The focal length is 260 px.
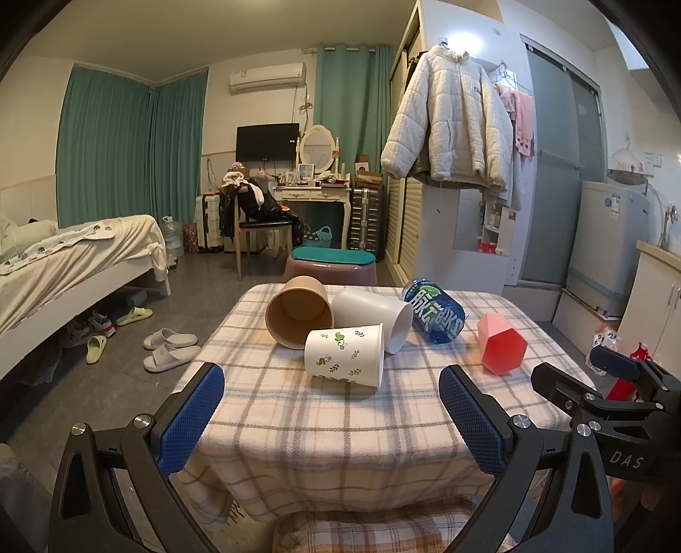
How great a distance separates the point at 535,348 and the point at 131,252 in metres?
1.807

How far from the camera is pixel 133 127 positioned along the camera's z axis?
2226mm

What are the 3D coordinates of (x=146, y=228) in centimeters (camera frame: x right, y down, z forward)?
(-115.9, -39.8, 132.2)

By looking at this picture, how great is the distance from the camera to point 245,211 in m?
1.824

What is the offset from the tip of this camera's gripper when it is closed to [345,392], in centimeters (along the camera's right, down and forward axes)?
(1.7, 7.8, 14.6)

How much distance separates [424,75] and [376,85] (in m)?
1.848

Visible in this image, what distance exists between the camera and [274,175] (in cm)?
269.5

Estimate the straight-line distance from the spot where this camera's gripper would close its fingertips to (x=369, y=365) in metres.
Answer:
0.133

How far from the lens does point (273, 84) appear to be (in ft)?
7.460

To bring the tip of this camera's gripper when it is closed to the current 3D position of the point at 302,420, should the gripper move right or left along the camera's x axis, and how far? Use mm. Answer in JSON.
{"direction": "left", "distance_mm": 27}

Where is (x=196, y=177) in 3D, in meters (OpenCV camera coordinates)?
(-1.729, -1.461, 2.822)

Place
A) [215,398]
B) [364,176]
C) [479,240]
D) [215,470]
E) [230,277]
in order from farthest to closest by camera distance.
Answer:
[364,176] → [230,277] → [479,240] → [215,470] → [215,398]

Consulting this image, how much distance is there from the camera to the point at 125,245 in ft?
3.808

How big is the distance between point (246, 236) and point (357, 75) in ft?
7.199

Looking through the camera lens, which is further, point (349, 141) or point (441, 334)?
point (349, 141)

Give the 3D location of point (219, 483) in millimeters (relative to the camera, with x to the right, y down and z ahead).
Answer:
(-134, 232, 233)

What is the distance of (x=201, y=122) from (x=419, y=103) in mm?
2945

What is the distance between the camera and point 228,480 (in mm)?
218

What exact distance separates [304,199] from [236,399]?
238.3cm

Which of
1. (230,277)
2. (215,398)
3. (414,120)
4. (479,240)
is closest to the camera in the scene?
(215,398)

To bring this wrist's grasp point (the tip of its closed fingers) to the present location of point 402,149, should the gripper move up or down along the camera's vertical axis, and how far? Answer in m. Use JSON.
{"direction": "up", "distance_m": 0.628}

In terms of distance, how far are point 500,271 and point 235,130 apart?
3047 millimetres

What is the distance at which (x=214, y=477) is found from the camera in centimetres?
22.6

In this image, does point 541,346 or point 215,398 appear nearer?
point 215,398

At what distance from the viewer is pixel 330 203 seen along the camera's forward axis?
8.393 feet

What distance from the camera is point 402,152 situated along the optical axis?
96.4 centimetres

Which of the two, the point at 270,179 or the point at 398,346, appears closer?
the point at 398,346
